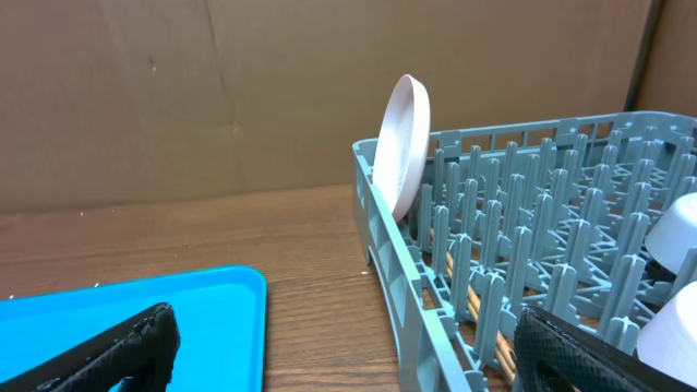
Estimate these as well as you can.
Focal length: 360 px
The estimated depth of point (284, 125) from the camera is 59.0 centimeters.
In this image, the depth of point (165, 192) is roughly 63.1 centimeters.
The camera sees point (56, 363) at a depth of 6.2 centimeters.
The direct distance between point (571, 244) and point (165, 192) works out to 61.8 centimeters.
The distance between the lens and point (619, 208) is 46.6 centimeters.
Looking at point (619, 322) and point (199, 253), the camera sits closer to point (619, 322).
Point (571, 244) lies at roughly 31.2 centimeters from the camera.
